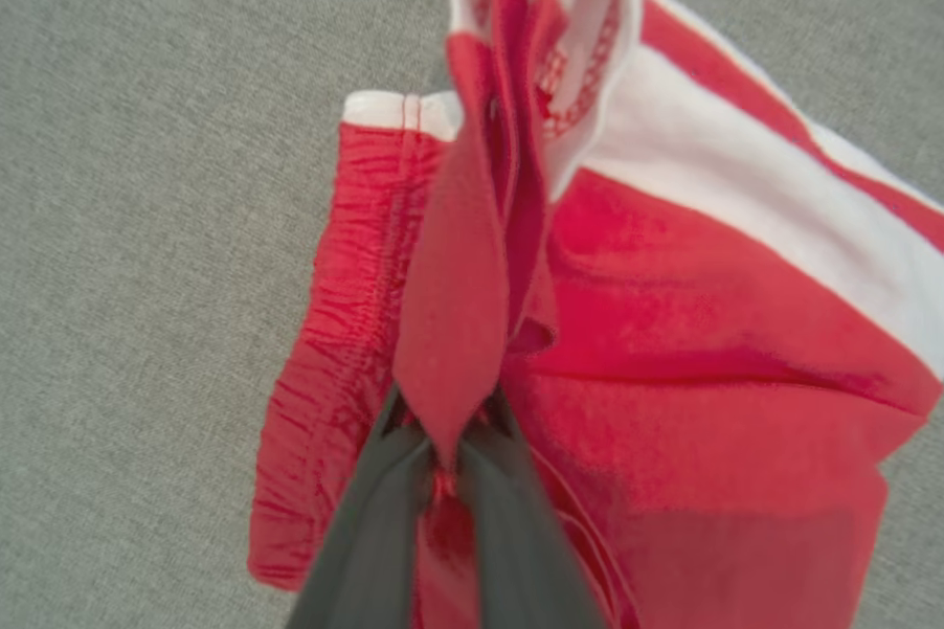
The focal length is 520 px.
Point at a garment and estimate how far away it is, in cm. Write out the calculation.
Pixel: (616, 243)
Edge pixels: (315, 264), (925, 418)
Span in the image = √((925 - 315)² + (418 - 264)²) = 629 px
Real span ≈ 18.2 cm
Depth = focal length · real span / span in the image = 520 · 18.2 / 629 = 15.0 cm
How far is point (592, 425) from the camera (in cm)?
14.8
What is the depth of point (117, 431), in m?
0.156
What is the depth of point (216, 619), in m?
0.162
